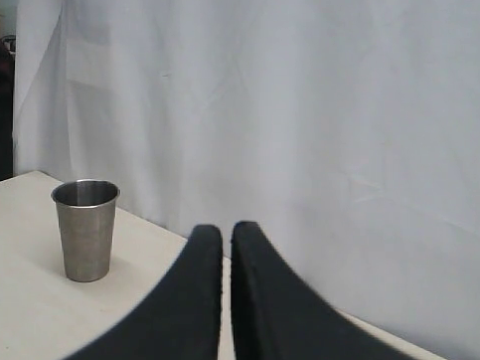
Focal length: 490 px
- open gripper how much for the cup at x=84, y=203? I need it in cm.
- 7.0 centimetres
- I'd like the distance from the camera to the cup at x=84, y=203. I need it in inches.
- 27.7 inches
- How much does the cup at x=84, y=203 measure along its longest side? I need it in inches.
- 5.5 inches
